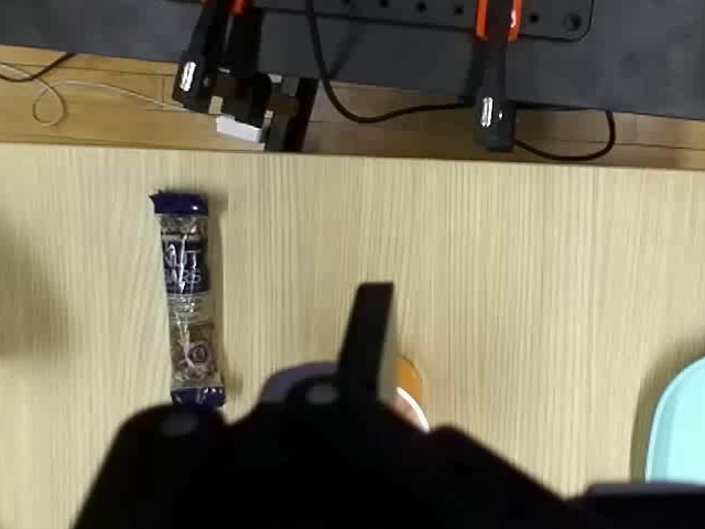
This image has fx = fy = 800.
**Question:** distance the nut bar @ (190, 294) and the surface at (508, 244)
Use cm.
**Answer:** Approximately 23.7 cm.

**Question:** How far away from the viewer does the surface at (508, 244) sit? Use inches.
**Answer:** Roughly 23.3 in from the viewpoint.

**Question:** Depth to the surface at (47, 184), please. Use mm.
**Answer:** Maybe 645 mm.

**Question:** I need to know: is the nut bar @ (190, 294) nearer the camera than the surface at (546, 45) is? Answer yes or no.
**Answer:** No.

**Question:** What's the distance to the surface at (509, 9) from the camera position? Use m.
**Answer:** I'd estimate 0.513 m.

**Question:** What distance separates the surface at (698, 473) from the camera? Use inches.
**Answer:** 23.2 in or so.

